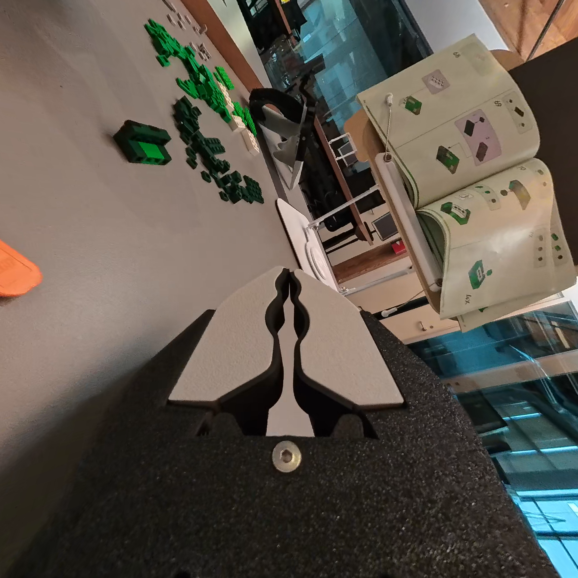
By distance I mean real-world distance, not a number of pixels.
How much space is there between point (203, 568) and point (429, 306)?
12.785 feet

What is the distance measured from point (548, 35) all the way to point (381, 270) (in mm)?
3169

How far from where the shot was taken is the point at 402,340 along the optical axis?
11.490 ft

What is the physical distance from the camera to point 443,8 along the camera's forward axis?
327.2 cm

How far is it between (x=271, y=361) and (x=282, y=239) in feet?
0.919

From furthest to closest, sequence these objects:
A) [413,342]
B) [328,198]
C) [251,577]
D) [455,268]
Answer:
[413,342] → [328,198] → [455,268] → [251,577]

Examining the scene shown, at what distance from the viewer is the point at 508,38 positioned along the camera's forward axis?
9.653ft

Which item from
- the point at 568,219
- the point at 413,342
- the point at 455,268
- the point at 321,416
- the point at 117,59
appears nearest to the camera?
the point at 321,416

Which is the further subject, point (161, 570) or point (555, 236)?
point (555, 236)

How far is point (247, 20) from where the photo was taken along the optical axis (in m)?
2.592

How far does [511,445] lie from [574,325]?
9.134 feet

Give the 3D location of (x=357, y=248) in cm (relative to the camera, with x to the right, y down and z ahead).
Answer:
(105.1, -61.4, 370.4)

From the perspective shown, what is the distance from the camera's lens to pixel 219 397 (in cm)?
6.4

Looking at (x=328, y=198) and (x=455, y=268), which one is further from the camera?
(x=328, y=198)

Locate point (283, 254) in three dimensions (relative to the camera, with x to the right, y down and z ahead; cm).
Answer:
(-0.7, -4.6, 32.1)

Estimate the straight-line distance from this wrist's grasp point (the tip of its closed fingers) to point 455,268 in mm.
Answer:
275

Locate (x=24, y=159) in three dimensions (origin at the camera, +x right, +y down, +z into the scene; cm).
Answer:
(-10.9, -5.4, 10.0)

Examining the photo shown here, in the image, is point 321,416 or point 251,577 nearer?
point 251,577

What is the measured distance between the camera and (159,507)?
0.043 meters

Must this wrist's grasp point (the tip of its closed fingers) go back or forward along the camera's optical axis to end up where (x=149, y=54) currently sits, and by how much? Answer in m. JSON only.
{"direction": "forward", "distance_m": 0.074}

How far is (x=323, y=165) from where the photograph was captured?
1.745 m

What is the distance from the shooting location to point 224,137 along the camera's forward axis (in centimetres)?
29.5

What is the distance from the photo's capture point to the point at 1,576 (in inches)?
2.40

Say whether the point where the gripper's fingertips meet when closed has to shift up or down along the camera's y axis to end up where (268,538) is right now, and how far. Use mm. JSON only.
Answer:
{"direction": "down", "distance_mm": 50}

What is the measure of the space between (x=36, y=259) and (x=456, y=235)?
14.45 inches

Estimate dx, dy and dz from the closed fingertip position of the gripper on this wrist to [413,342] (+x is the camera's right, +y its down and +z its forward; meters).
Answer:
(1.745, 0.757, 3.249)

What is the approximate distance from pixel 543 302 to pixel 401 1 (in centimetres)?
458.2
